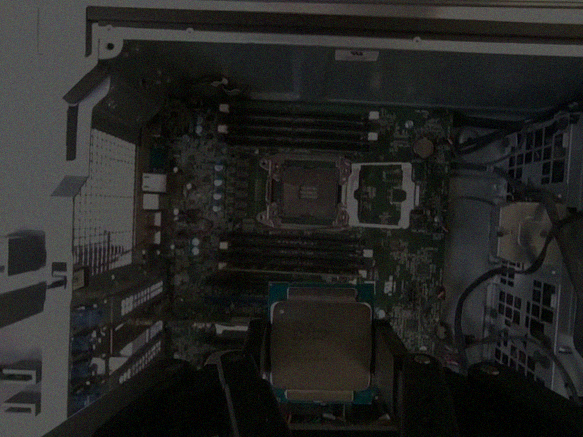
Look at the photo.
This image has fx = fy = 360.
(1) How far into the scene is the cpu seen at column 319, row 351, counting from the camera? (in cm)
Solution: 15.1 cm
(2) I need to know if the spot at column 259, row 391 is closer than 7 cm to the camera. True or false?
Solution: false
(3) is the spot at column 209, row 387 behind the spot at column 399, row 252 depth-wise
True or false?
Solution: false
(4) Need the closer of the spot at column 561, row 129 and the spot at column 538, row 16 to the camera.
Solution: the spot at column 538, row 16
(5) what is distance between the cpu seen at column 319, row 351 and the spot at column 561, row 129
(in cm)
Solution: 29.1 cm
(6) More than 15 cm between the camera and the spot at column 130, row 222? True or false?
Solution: true
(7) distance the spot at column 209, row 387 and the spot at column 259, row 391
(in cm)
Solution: 1.9 cm
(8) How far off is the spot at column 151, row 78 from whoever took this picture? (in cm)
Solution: 29.3 cm
